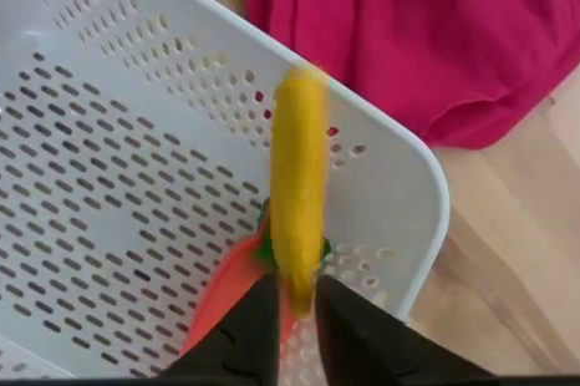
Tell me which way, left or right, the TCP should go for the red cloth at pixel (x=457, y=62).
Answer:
right
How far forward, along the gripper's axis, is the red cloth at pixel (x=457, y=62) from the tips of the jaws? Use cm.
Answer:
11.9 cm
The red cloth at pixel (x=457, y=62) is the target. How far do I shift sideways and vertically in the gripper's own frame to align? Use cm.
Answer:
right 8.3 cm, up 6.0 cm
